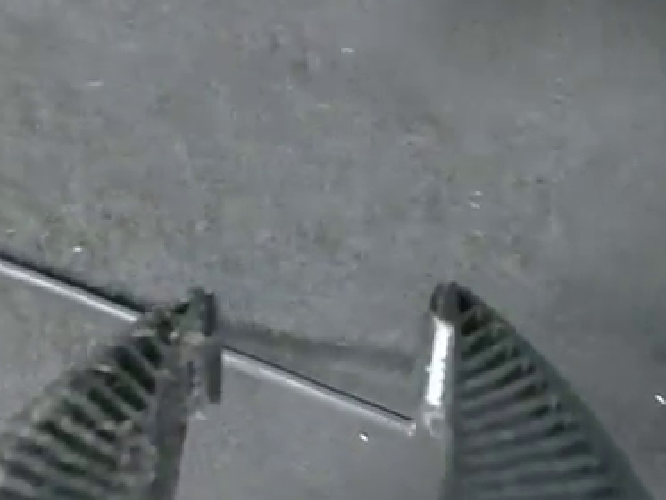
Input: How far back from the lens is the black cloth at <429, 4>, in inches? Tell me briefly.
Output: Roughly 6.5 in.
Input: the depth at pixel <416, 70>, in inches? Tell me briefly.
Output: 6.8 in.
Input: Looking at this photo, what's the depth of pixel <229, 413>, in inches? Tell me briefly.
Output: 9.0 in from the camera.
